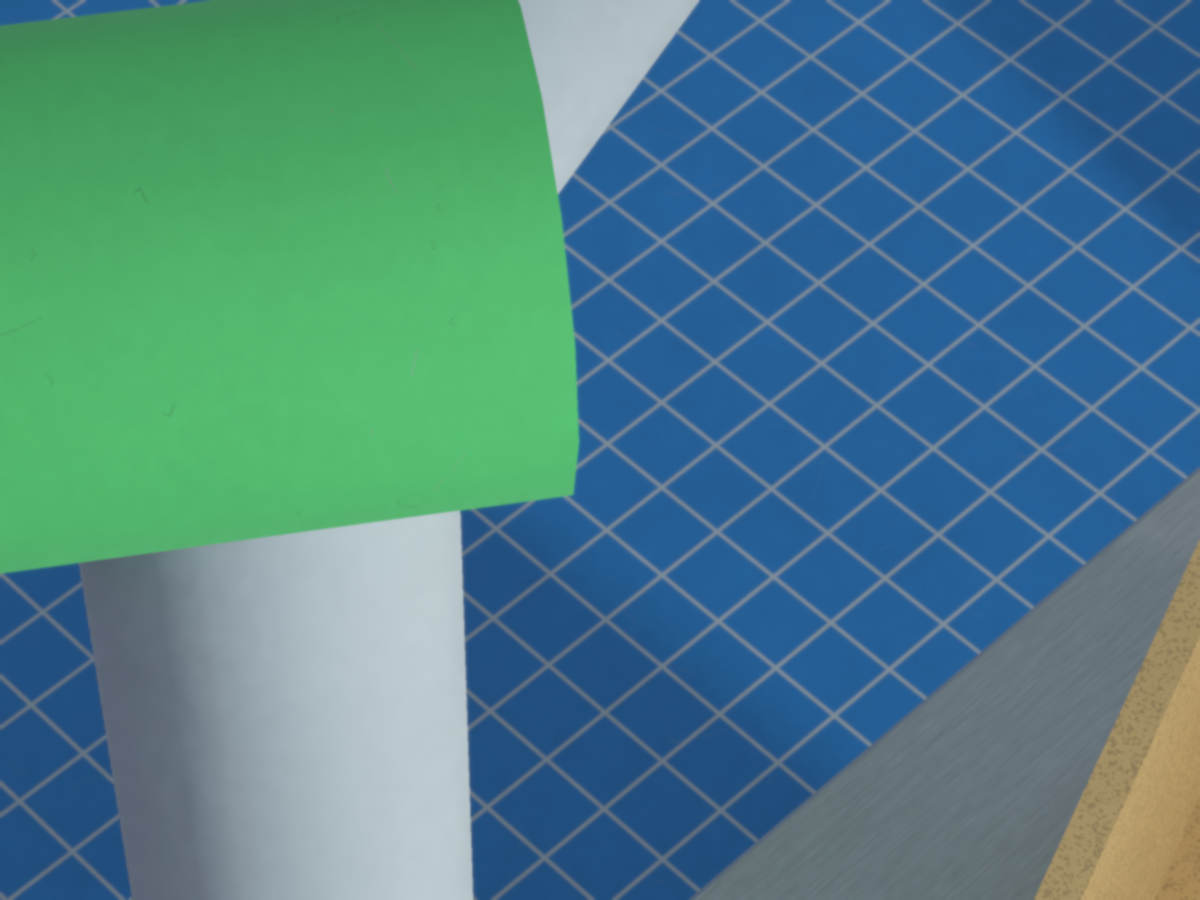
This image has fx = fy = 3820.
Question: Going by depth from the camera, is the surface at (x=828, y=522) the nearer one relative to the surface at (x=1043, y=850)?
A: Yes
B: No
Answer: B: No

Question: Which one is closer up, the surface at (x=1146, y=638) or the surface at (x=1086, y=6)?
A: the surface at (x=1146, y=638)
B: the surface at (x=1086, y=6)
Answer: A: the surface at (x=1146, y=638)

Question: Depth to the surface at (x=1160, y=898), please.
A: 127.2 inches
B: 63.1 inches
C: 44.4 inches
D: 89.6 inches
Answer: C: 44.4 inches

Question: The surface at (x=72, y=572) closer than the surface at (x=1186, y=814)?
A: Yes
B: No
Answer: B: No

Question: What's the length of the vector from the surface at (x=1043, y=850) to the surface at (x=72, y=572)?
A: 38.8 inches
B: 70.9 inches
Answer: A: 38.8 inches

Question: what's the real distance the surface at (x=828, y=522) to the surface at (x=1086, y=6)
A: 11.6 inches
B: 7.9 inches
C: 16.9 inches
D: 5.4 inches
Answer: C: 16.9 inches

